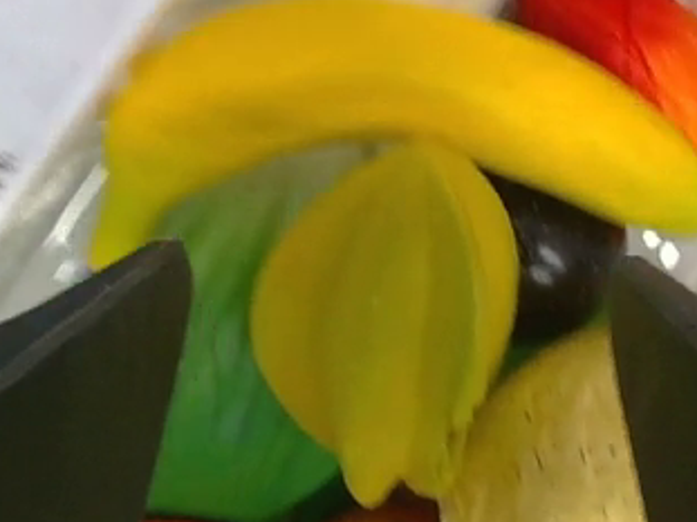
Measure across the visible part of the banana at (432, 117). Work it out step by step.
True size ≈ 12.7 cm
Opposite edges: (103, 136), (649, 105)
Size in pixels = √((649 − 103)² + (136 − 105)²) = 547 px
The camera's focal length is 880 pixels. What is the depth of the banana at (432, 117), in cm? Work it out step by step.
Depth = focal length × true size / size in pixels = 880 × 12.7 / 547 = 20.4 cm
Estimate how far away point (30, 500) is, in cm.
7.5
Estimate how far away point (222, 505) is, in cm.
24.8
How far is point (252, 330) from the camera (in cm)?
22.2
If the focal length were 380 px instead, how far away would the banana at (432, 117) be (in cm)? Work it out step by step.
Depth = focal length × true size / size in pixels = 380 × 12.7 / 547 = 8.8 cm
